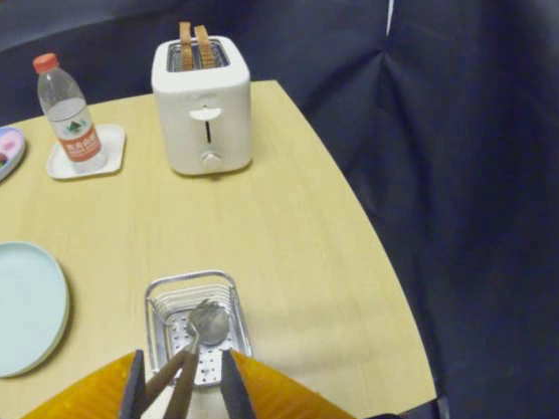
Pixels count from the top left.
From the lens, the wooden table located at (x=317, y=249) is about 15.3 in away.
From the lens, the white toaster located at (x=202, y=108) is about 14.2 in away.
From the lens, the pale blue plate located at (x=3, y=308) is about 10.7 in away.
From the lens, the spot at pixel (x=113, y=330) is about 11.4 in away.
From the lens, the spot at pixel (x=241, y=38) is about 27.5 in away.
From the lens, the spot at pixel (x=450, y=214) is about 28.9 in away.
